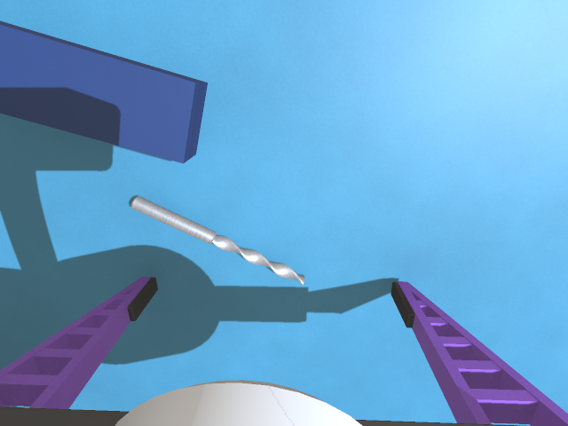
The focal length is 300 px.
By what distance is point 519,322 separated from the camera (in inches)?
5.70

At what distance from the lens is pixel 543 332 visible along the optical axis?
0.481 feet

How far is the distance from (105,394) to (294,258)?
0.141 meters

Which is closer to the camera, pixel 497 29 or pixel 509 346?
pixel 497 29

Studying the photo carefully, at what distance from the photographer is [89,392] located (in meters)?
0.174

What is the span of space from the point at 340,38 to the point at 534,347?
0.558ft

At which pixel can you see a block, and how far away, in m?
[98, 94], 0.096 m

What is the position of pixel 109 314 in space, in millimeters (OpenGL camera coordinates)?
(-65, -38, -113)

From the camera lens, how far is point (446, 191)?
121 mm

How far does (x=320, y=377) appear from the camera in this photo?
0.536 ft

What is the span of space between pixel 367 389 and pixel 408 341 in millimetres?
39

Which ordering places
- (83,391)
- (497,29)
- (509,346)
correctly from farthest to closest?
(83,391) → (509,346) → (497,29)

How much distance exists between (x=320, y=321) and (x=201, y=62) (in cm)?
12.3

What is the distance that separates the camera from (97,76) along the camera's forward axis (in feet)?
0.310

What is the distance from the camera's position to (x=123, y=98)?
0.317 feet

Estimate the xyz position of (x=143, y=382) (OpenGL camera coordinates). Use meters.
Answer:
(-0.078, -0.095, -0.169)

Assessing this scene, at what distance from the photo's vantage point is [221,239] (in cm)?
12.9
